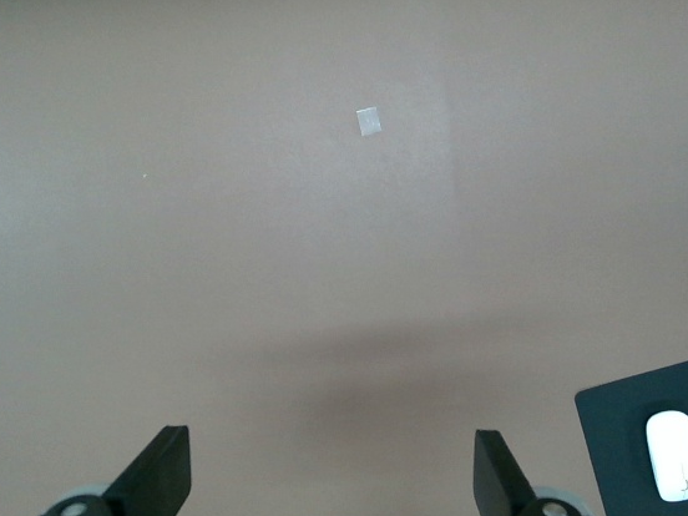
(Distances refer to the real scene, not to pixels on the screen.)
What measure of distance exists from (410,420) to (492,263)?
0.22 m

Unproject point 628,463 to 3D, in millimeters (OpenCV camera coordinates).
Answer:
(346, 249, 568)

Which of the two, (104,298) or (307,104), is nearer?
(307,104)

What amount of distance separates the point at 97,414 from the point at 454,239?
497 millimetres

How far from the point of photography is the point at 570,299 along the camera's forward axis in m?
0.56

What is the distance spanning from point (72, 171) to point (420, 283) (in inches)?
17.51

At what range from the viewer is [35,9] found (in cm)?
58.7

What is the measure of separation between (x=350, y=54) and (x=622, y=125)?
0.33 m

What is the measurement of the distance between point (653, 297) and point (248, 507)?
0.56 meters

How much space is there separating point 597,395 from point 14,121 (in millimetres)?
782

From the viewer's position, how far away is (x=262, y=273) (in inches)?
23.23

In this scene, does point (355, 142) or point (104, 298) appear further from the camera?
point (104, 298)

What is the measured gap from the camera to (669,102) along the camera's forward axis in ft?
1.75

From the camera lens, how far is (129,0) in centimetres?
57.7

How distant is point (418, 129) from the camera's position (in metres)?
0.56

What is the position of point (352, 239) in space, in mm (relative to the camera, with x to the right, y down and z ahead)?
(10, -22, 578)

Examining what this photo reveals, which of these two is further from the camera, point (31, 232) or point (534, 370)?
point (31, 232)

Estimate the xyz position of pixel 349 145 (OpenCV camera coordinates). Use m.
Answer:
(0.007, -0.133, 0.570)

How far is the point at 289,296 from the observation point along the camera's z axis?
0.59 metres

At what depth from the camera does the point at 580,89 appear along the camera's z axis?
0.54 meters

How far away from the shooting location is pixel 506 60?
0.55 m
